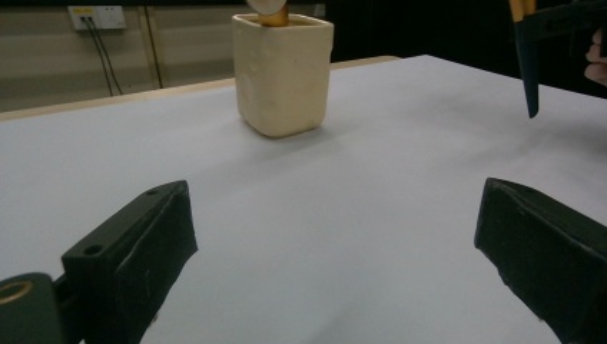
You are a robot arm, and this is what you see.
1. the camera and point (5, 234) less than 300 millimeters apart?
yes
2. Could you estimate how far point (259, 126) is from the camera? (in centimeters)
31.8 centimeters
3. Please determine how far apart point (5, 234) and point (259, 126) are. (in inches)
8.2 inches
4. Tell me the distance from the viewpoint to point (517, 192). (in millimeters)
73 millimeters
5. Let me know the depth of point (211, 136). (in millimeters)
325 millimeters
